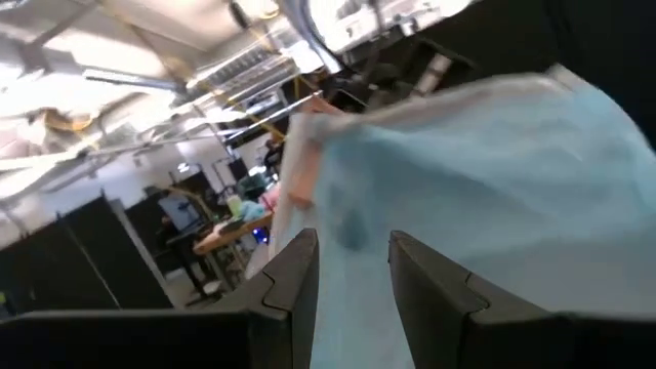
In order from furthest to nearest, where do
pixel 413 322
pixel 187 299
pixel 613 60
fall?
pixel 187 299
pixel 613 60
pixel 413 322

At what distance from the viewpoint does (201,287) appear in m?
4.298

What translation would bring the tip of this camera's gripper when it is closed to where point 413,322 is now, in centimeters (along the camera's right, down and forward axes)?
(1.1, 1.6, -2.4)

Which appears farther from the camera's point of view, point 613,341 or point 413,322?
point 413,322

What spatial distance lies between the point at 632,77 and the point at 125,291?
3.832 metres

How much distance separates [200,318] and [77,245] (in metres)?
3.945

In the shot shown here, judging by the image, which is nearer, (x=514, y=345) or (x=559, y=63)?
(x=514, y=345)

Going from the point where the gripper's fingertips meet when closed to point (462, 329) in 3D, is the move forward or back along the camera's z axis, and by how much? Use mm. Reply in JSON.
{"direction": "back", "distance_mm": 48}

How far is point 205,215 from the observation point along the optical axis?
4.294 meters

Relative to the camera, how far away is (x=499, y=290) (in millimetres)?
66

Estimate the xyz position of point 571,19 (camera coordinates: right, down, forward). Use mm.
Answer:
(457, -318, 623)

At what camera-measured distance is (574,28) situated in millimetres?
626

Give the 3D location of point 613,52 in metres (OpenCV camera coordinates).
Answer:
(0.545, -0.260, 0.634)

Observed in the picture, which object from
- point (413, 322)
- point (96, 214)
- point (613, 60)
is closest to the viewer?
point (413, 322)

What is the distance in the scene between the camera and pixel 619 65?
63.9cm

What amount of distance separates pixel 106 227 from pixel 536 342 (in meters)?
3.833

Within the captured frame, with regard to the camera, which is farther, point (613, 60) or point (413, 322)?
point (613, 60)

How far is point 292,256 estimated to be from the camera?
8.2cm

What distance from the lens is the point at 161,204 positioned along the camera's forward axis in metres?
4.102

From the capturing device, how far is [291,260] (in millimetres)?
79

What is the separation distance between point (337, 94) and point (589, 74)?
2.019 feet

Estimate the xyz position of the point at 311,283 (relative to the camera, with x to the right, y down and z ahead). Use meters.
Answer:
(-0.005, 0.023, 0.079)

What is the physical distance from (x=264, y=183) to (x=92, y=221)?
1.666 meters

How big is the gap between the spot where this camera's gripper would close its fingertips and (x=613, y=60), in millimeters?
799

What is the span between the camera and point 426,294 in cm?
7.7

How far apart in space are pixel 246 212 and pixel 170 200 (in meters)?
1.996

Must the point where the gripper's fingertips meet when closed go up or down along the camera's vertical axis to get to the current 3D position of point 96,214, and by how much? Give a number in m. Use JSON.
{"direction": "down", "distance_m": 0.241}
